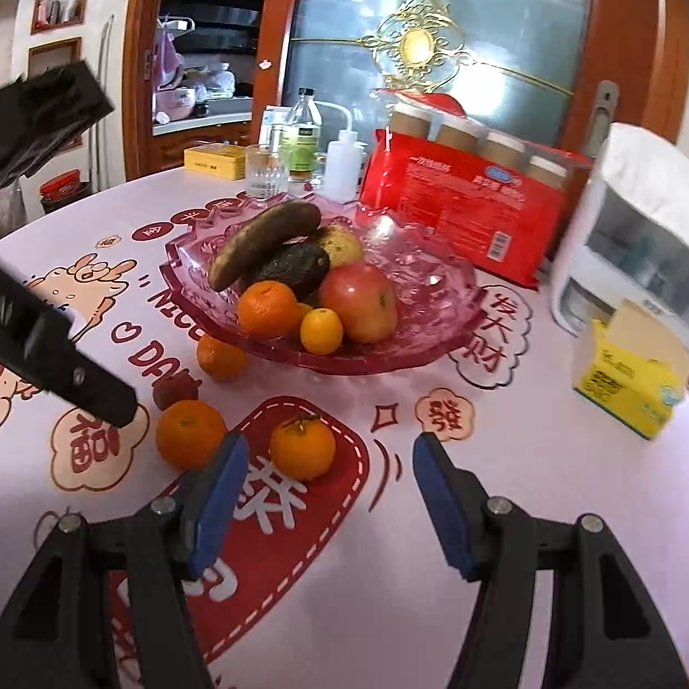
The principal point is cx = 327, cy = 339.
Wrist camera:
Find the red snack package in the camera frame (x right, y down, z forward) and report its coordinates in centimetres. (17.9, -18.7, 40.8)
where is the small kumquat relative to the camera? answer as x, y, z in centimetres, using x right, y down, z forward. (-0.6, -1.3, 24.4)
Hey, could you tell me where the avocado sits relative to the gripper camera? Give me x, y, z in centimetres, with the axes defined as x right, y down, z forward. (-3.0, -6.4, 26.5)
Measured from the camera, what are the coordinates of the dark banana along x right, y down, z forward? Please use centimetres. (-5.3, -8.5, 25.1)
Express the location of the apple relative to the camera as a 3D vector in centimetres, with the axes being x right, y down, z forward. (2.6, -3.7, 25.3)
